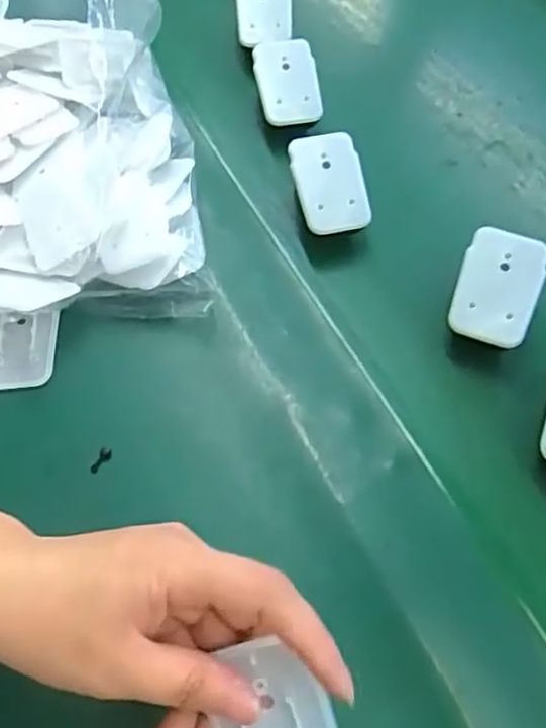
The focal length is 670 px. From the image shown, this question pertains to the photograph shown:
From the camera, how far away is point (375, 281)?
1.421ft

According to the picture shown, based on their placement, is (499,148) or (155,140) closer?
(155,140)

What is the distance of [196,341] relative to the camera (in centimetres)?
39.5

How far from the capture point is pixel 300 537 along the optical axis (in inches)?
13.71

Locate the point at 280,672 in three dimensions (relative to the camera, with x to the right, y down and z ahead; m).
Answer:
(0.002, 0.118, 0.265)

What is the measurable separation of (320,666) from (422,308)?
23.4 centimetres

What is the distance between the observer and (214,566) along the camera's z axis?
0.791 ft

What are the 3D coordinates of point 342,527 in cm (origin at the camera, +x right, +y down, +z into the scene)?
(3.5, 8.3, 34.9)

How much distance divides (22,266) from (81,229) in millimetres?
50

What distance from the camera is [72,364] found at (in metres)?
0.393

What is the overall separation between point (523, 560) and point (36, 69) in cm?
45.1

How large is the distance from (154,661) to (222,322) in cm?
20.7

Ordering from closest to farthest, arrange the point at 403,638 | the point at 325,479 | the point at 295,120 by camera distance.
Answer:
the point at 403,638 → the point at 325,479 → the point at 295,120

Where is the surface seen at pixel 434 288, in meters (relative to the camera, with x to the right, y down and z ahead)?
(0.100, -0.047, 0.424)

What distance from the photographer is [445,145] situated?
1.582 feet

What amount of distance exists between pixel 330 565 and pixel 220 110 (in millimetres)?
363

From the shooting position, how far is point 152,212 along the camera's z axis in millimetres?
410

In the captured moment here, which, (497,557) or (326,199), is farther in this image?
(326,199)

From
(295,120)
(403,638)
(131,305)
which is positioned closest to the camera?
(403,638)

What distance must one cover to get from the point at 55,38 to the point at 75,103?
58mm

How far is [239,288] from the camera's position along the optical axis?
0.430 meters

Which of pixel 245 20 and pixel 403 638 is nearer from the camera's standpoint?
pixel 403 638

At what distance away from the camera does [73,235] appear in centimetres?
38.0
